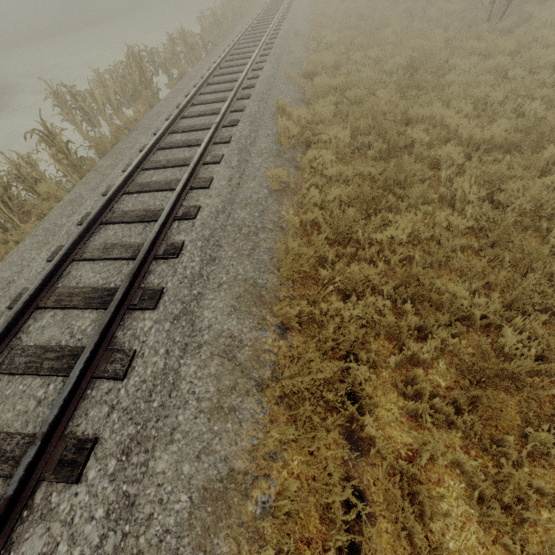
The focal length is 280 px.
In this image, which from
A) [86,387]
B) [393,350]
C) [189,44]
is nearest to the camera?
[86,387]

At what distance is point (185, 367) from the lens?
3505 mm

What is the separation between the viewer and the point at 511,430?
3082mm

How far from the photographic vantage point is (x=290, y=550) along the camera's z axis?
2558mm

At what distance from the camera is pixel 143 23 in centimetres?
3478

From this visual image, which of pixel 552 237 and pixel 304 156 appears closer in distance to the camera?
pixel 552 237

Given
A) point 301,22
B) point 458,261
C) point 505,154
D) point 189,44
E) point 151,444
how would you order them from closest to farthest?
1. point 151,444
2. point 458,261
3. point 505,154
4. point 189,44
5. point 301,22

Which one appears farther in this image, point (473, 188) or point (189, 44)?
point (189, 44)

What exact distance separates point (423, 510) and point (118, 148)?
405 inches

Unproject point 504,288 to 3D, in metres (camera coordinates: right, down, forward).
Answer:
(3.11, 0.15, 3.91)

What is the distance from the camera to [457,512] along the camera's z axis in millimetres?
2719

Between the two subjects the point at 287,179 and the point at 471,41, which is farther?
the point at 471,41

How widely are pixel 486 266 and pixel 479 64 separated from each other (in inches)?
354

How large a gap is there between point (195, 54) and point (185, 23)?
21333mm

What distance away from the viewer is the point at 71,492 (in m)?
2.67

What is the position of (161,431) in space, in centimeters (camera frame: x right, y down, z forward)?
(-125, 167, 306)

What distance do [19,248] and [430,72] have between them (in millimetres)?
12015

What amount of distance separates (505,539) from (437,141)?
267 inches

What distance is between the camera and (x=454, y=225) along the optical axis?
15.6 feet

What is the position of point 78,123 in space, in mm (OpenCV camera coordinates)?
(-7287, -5651, 10443)

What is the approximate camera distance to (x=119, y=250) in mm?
4877

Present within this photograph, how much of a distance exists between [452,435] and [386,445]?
73 cm

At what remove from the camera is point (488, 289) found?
4.22m
